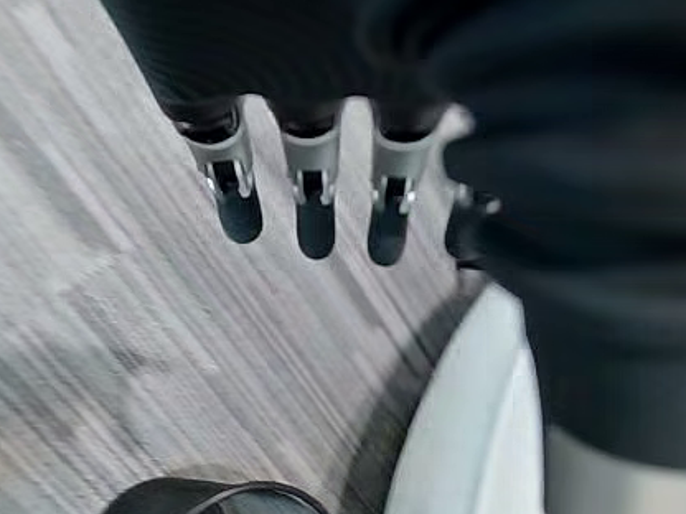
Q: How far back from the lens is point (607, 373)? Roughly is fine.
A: 0.05 meters
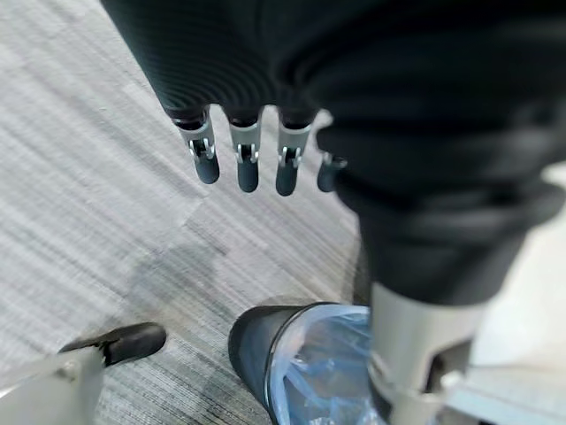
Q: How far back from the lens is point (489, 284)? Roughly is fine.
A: 0.05 meters
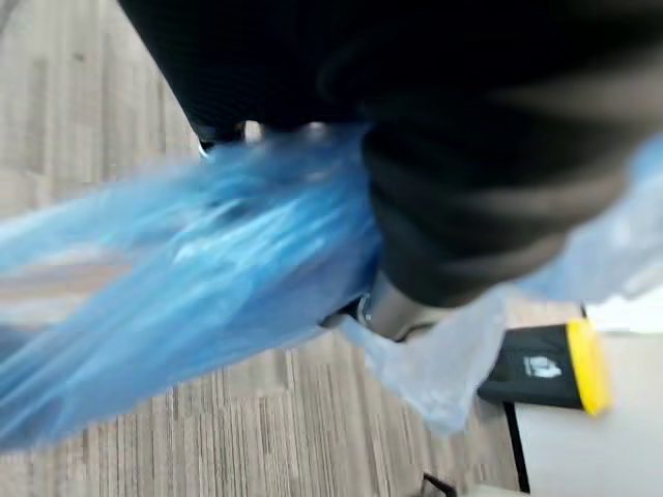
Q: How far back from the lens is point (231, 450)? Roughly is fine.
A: 0.61 meters
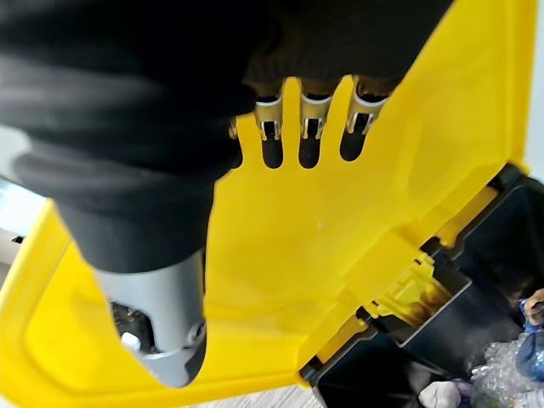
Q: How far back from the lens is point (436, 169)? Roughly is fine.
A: 0.25 meters
